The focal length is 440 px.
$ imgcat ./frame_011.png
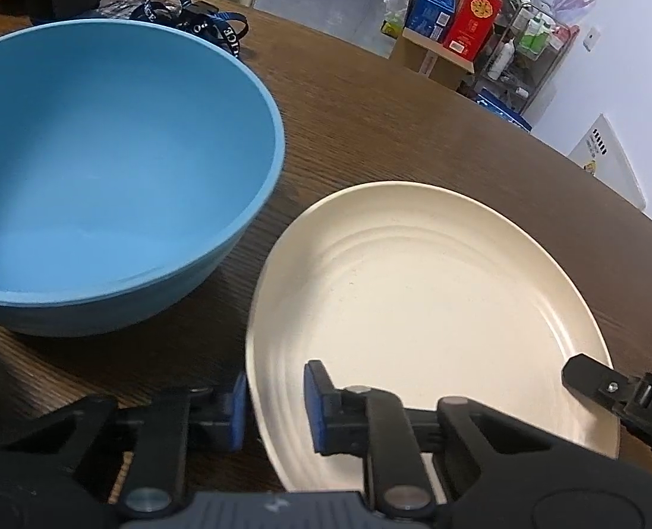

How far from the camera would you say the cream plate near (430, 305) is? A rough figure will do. 22 centimetres.
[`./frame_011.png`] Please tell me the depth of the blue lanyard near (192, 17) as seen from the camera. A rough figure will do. 28 centimetres.
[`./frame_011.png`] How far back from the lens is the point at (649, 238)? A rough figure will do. 40 centimetres.
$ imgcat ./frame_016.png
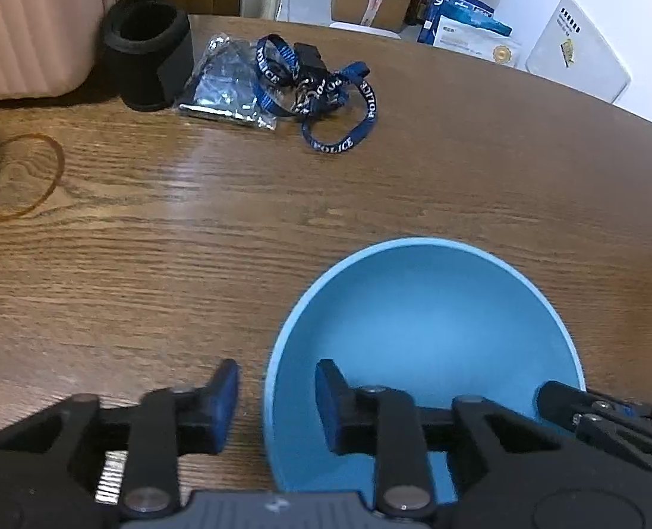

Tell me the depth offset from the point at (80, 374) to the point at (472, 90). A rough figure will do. 18 centimetres.
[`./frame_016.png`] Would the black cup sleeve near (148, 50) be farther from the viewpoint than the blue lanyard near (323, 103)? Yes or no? No.
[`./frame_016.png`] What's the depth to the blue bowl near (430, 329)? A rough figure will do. 22 centimetres.
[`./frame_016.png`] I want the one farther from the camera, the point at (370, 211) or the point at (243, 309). The point at (370, 211).
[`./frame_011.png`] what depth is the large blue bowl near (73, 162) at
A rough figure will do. 19 centimetres.
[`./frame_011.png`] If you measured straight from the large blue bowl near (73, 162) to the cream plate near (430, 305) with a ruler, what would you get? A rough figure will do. 19 centimetres.
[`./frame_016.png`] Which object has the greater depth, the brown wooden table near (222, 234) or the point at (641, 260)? The point at (641, 260).
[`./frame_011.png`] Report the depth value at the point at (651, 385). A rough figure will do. 15 centimetres.
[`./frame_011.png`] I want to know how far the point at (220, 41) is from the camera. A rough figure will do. 29 centimetres.
